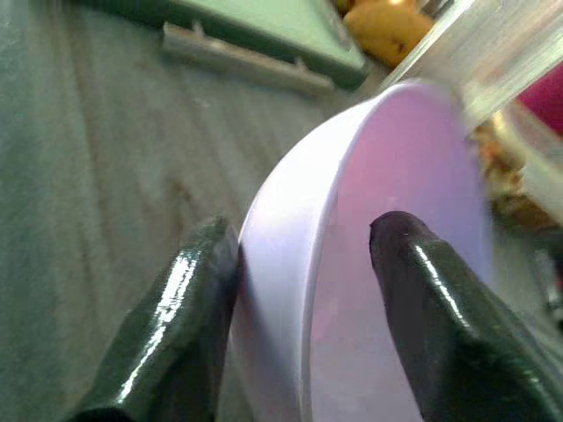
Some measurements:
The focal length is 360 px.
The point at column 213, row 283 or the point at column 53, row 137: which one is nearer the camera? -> The point at column 213, row 283.
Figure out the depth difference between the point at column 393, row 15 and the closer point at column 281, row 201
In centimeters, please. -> 28.4 cm.
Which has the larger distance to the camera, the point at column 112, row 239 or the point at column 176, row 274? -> The point at column 112, row 239.
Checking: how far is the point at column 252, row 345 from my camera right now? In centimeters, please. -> 8.1 cm.
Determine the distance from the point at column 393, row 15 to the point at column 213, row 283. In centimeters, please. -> 39.6 cm.
